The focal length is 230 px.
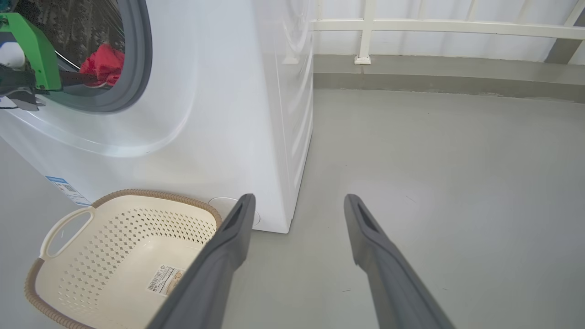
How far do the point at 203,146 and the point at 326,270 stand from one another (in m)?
0.308

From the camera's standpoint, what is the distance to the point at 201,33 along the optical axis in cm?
21.0

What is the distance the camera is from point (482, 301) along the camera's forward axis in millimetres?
347

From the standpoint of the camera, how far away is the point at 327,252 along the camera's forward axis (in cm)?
43.5

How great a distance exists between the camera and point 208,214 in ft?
1.255

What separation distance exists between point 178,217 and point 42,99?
29.1cm

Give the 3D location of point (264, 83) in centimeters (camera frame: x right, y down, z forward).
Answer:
(-2.7, -8.3, 23.3)

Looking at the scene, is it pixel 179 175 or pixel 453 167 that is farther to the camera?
pixel 453 167

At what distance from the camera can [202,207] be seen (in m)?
0.384

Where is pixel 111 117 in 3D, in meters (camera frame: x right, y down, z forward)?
(-0.278, -0.070, 0.340)

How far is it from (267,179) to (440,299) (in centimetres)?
34.9

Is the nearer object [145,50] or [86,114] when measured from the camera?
[145,50]

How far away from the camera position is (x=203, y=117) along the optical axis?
10.97 inches

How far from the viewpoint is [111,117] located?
339 mm

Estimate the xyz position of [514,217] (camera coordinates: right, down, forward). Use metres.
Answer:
(0.471, 0.116, 0.445)

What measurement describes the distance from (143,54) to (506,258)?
2.159ft

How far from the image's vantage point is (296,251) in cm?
44.3

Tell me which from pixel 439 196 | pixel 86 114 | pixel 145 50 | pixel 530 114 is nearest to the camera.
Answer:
pixel 145 50

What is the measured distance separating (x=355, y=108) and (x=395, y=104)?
5.70 inches

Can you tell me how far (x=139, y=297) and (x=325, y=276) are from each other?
0.348 m

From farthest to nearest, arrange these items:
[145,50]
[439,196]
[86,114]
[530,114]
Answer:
1. [530,114]
2. [439,196]
3. [86,114]
4. [145,50]

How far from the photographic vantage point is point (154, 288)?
0.414 metres

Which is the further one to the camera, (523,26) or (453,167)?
(523,26)
